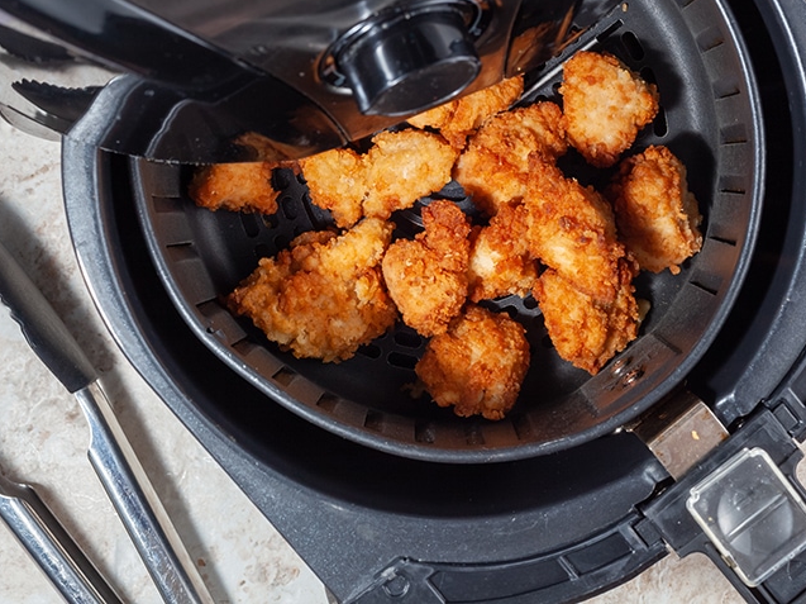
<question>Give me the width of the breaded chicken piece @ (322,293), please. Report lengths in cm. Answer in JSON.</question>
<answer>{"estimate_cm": 4.5}</answer>
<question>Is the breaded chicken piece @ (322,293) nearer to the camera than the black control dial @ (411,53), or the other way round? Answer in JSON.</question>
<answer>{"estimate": "black control dial"}</answer>
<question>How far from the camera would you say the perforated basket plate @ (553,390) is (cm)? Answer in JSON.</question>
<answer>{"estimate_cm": 51.0}</answer>
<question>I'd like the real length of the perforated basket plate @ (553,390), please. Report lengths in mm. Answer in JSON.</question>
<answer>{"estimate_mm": 194}</answer>
